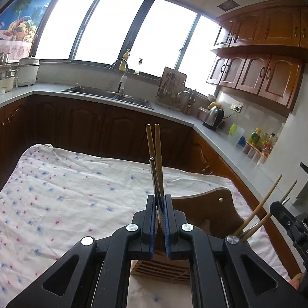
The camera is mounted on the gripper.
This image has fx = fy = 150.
Calculate the distance from the point at <280, 135> to the point at <46, 156>. Give it in cm. -> 120.6
Find the distance between the point at <63, 106> and the point at <137, 113>. Give it in cm. -> 61.6
Less than 40 cm from the camera: is that where the point at <102, 208> is? -> yes
What's the z-distance of the point at <260, 94> from the camera in cm? -> 81.3
does the point at <63, 106> exceed 210 cm in distance from the camera -> no
Pick the nearer of the point at <137, 113> and the point at <150, 190>. -> point at <150, 190>
Would you say the point at <46, 156> is behind the point at <280, 135>, depth-wise, from the camera's view? -> no
